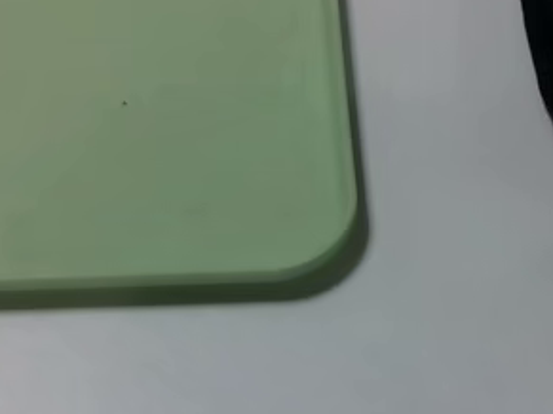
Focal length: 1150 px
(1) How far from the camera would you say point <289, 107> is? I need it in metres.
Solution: 0.459m
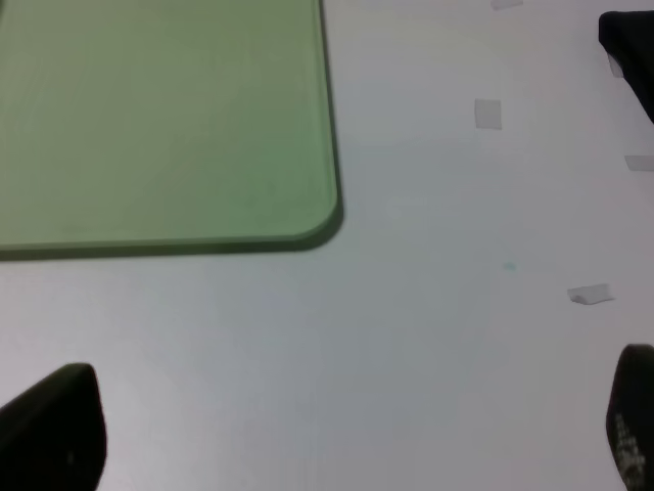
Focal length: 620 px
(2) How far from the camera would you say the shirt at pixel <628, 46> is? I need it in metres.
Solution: 0.491m
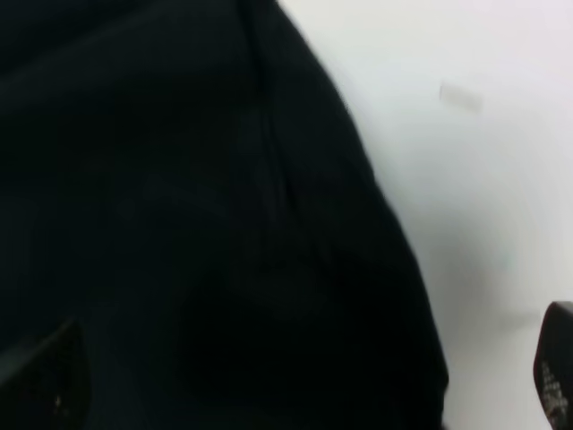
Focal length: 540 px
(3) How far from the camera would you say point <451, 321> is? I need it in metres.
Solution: 0.320m
